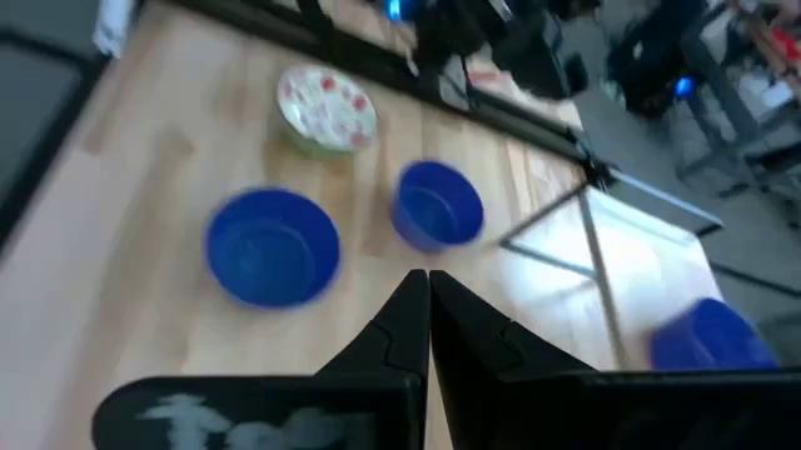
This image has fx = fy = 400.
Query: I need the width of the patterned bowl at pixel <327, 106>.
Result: approx. 11.3 cm
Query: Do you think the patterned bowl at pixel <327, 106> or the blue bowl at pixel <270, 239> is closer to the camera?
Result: the blue bowl
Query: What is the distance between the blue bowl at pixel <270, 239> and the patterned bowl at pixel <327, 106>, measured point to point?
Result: approx. 18.9 cm
